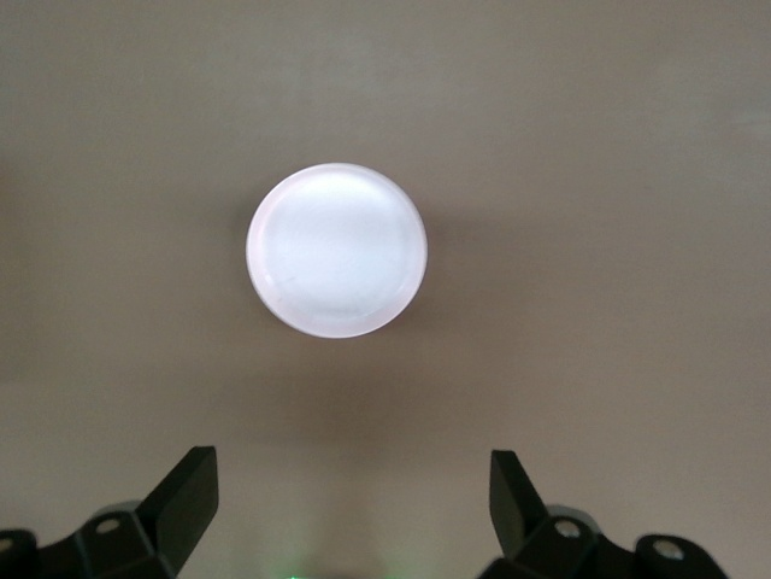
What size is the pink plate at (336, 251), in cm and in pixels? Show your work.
True size ≈ 18.7 cm
Edge pixels: (246, 250), (427, 250)
Apparent size = 427 - 246 = 181 px
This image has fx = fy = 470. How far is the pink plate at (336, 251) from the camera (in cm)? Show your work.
Depth = focal length · true size / apparent size = 470 · 18.7 / 181 = 48.6 cm
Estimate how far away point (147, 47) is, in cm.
43.4
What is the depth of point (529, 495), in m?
0.119
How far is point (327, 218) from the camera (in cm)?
49.0
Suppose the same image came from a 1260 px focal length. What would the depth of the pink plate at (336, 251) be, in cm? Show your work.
Depth = focal length · true size / apparent size = 1260 · 18.7 / 181 = 130.2 cm
